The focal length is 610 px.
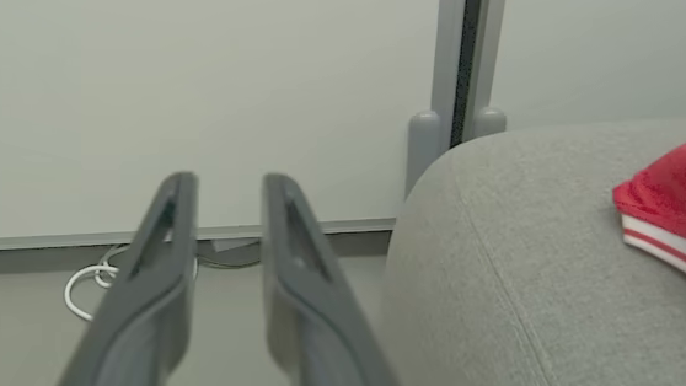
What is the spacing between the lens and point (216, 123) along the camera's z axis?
2.465 ft

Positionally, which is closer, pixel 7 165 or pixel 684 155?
pixel 684 155

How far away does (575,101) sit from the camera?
0.80 meters

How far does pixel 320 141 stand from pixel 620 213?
0.47 metres

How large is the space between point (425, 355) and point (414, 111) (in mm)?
430

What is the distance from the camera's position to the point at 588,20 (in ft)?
2.45

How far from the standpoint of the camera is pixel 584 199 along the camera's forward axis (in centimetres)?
40.1

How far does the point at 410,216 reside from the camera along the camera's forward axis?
510 millimetres

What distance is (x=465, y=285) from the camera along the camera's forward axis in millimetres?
387

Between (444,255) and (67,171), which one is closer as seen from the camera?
(444,255)

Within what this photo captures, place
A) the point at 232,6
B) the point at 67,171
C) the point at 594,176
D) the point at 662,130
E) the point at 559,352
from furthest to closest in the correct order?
the point at 67,171, the point at 232,6, the point at 662,130, the point at 594,176, the point at 559,352

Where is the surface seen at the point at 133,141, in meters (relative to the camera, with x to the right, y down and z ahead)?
(-0.272, -0.066, 0.748)

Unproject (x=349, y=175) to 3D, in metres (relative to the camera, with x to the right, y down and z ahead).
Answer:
(0.006, -0.024, 0.819)

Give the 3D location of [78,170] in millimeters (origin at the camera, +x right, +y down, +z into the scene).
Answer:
(-353, -29, 758)

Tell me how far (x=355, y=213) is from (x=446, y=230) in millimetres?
422

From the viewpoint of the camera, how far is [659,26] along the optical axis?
763 mm

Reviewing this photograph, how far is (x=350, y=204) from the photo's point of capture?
846mm

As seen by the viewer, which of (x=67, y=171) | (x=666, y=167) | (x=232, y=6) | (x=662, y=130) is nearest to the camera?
(x=666, y=167)

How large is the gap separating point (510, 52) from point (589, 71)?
104 mm

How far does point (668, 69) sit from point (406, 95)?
317 mm

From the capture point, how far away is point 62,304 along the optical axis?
0.80m

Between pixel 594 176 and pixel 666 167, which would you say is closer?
pixel 666 167

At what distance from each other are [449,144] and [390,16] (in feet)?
0.65
